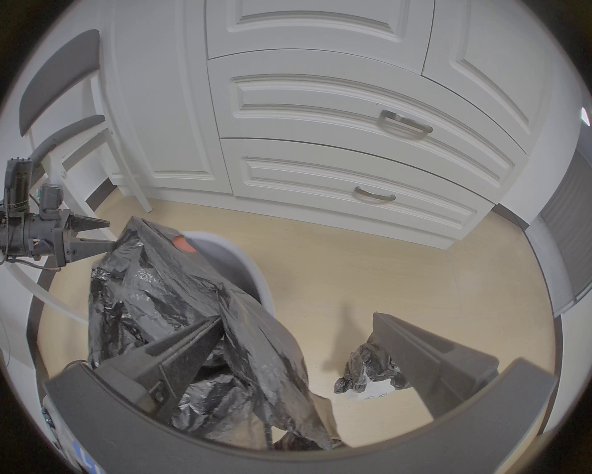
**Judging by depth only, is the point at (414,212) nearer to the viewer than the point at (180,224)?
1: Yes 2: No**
1: Yes

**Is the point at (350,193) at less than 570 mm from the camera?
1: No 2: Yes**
2: Yes

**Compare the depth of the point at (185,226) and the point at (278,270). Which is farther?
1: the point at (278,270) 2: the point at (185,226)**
2: the point at (185,226)

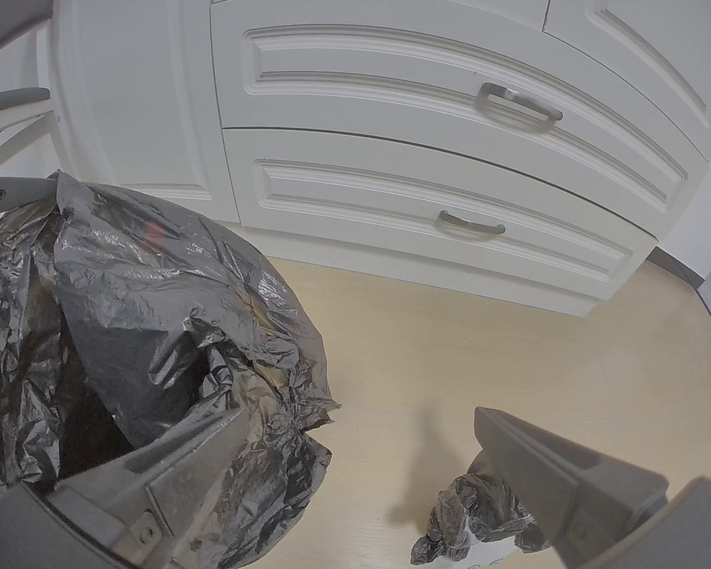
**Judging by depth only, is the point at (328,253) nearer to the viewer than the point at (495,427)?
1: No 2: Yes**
1: No

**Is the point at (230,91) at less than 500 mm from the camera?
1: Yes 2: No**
1: Yes

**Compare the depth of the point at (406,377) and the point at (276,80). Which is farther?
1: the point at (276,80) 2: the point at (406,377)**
2: the point at (406,377)

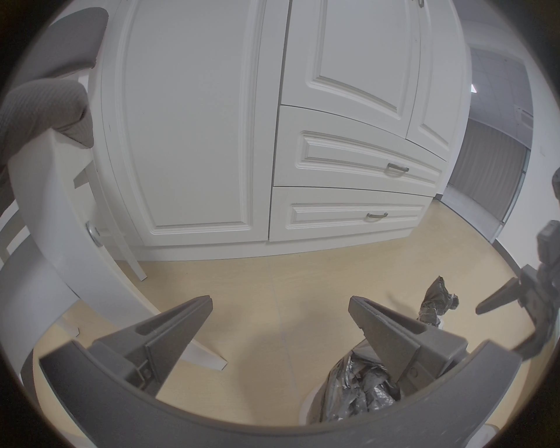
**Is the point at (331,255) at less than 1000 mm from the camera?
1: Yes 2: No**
1: Yes

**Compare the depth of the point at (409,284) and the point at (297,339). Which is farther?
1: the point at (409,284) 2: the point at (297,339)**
1: the point at (409,284)

